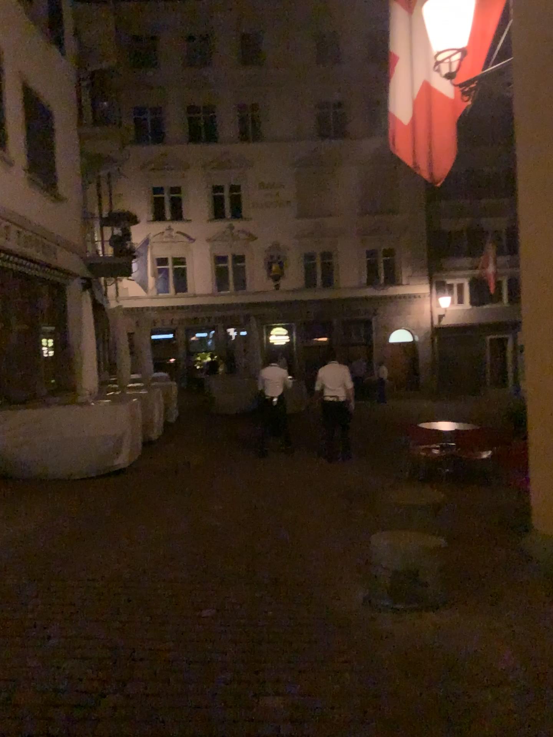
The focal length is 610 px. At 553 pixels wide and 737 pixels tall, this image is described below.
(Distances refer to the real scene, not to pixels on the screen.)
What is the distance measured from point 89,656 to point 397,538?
2.02 metres

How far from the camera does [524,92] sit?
13.9 ft

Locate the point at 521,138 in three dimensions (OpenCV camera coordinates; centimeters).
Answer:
(175, -158, 434)

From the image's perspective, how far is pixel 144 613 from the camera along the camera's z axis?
3.71 m

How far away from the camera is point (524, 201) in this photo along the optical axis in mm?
4387

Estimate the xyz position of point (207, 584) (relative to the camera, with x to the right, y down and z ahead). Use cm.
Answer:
(-46, 153, 419)

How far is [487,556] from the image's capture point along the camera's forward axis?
176 inches

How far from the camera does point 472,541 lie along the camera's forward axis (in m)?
4.76

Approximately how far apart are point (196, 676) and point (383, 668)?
0.93 meters

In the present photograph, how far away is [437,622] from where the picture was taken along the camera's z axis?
11.5 ft

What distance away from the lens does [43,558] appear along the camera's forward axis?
468 centimetres

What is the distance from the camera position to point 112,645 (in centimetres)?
331

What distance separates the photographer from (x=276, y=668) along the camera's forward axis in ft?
10.2

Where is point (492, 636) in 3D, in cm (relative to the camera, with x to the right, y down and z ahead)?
(118, 150, 333)
